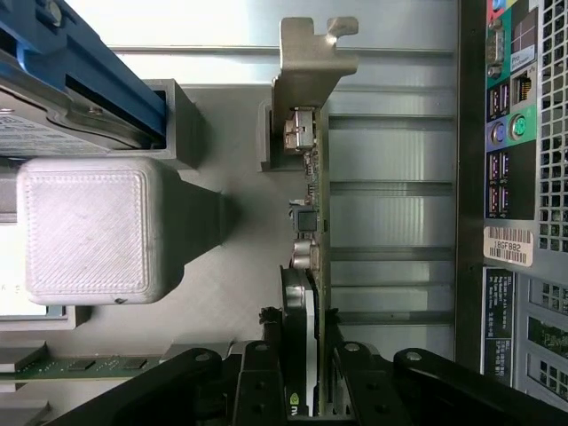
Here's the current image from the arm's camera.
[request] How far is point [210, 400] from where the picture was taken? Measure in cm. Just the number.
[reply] 9.6
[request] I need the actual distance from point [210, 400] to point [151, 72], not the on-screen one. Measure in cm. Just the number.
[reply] 18.7
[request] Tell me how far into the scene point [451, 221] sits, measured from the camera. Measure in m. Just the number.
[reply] 0.212
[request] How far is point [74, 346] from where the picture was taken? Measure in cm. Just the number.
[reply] 20.5
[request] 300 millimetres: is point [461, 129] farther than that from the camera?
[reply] no
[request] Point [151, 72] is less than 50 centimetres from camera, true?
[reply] yes
